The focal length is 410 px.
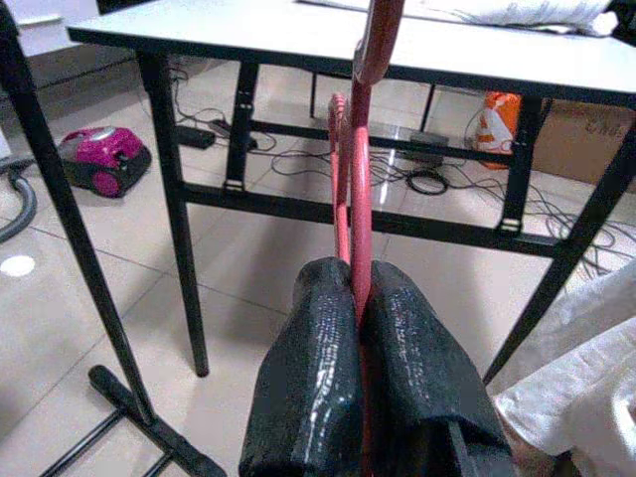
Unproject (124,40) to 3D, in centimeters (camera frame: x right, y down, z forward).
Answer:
(-20.2, -20.1, 41.0)

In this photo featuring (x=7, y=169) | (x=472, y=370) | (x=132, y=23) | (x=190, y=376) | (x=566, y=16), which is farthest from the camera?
(x=7, y=169)

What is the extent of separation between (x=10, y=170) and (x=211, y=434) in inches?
43.61

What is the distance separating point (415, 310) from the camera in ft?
0.230

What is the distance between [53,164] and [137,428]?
549 millimetres

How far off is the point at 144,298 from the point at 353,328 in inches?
39.41

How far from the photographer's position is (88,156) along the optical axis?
3.809 ft

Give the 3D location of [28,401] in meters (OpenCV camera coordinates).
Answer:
(-0.554, 0.312, 0.755)

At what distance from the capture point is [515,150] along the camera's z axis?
0.604 metres

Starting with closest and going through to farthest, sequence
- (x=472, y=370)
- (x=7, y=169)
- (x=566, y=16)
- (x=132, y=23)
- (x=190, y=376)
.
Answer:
(x=472, y=370), (x=132, y=23), (x=566, y=16), (x=190, y=376), (x=7, y=169)

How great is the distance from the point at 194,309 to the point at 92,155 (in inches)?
28.46

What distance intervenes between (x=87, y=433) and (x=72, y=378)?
0.145m

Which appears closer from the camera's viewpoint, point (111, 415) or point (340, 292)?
point (340, 292)

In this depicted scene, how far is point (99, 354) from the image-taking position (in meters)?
0.843

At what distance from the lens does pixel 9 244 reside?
1.038 metres

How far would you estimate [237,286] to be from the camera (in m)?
1.018

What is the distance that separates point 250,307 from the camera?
3.190 feet

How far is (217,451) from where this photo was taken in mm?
714

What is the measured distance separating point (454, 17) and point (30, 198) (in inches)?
47.70

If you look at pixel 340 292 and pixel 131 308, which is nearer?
pixel 340 292

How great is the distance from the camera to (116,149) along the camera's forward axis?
3.901ft

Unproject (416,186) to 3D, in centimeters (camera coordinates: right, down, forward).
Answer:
(34.8, -18.6, 147.7)

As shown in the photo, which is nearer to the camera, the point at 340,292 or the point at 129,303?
the point at 340,292
